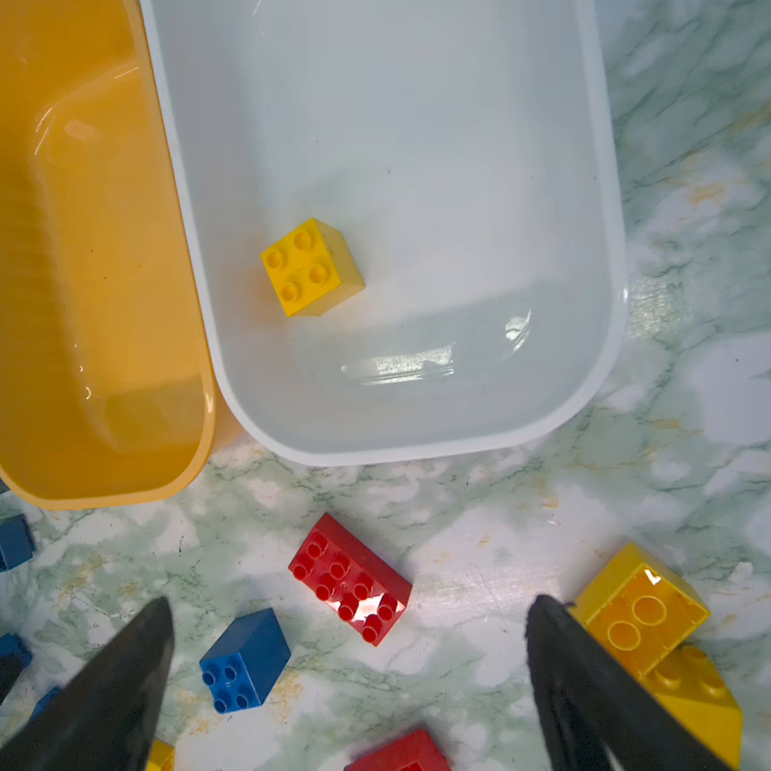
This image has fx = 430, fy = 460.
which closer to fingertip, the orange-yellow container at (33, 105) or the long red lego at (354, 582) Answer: long red lego
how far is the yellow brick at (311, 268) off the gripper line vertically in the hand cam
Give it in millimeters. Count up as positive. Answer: +40
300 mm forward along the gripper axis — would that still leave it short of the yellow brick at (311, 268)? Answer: Nope.
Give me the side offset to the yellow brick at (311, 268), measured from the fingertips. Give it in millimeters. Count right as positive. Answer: -13
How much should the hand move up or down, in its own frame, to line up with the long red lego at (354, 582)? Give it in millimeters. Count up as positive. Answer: -111
